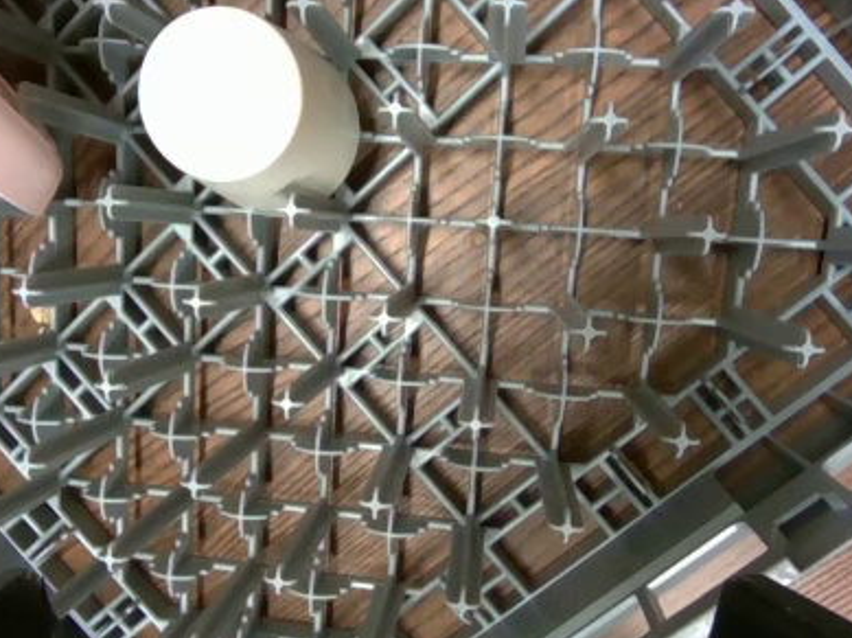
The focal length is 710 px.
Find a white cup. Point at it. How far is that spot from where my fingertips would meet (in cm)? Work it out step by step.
Where the fingertips would meet: pixel (380, 611), depth ≈ 9.5 cm
White cup: pixel (248, 112), depth ≈ 23.9 cm
Ahead = object depth − fingertip depth = 23.9 − 9.5 = 14.4 cm
Right of the fingertips ≈ -4.5 cm
Down from the fingertips ≈ -11.5 cm
Distance = √(ahead² + right² + down²) = √(14.4² + (-4.5)² + (-11.5)²) = 19.0 cm
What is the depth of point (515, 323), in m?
0.343
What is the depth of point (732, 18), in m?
0.228
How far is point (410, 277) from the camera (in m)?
0.341
